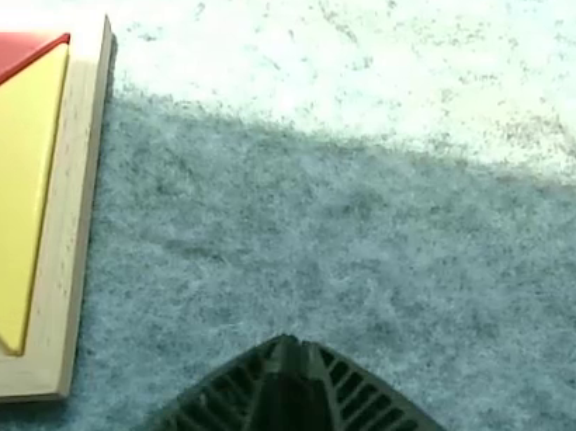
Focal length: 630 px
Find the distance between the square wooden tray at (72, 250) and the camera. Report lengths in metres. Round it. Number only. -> 0.17
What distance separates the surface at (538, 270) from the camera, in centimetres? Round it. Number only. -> 17
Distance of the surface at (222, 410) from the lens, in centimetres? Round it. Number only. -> 10
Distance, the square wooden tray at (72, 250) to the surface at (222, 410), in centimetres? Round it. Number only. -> 8
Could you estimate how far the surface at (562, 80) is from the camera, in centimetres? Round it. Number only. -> 20
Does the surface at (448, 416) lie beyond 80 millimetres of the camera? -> yep
